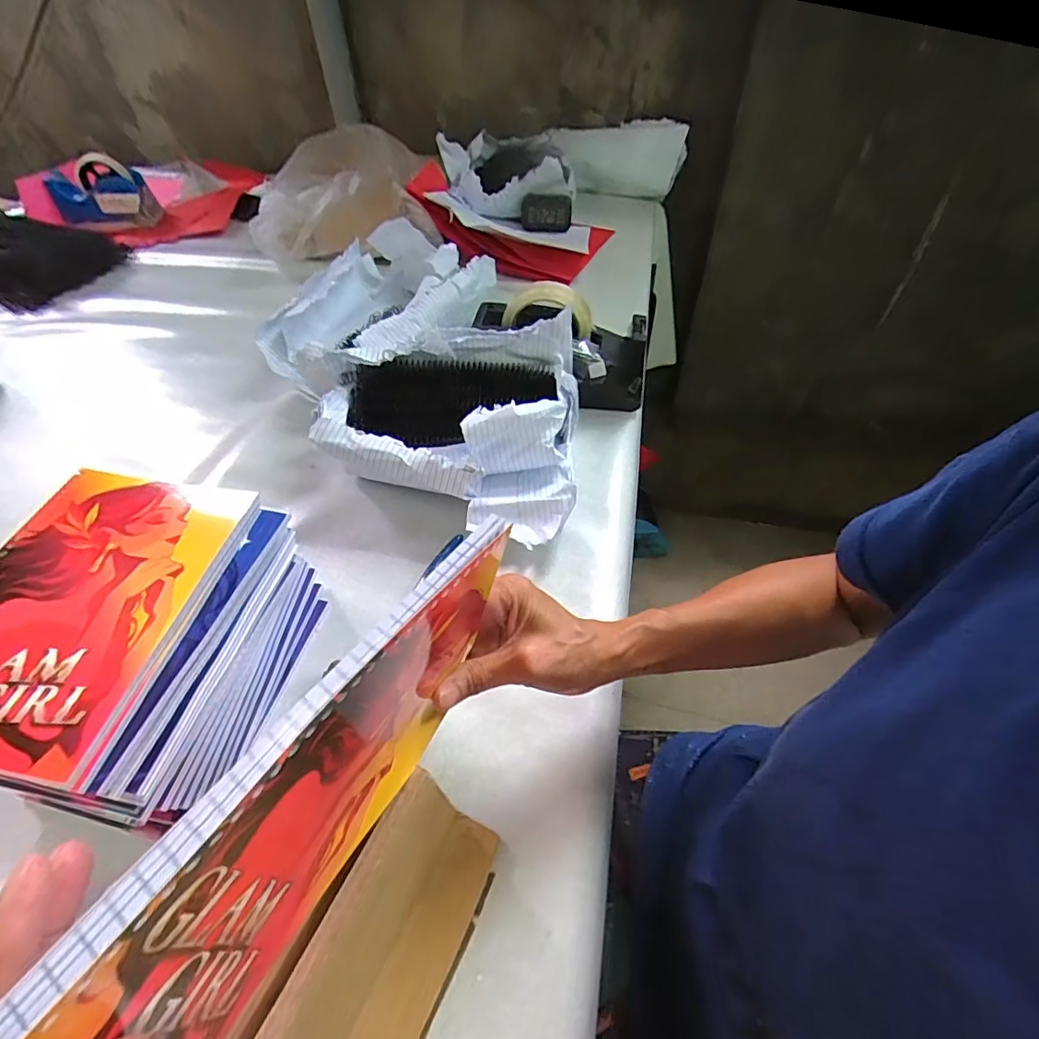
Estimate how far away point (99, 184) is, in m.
0.953
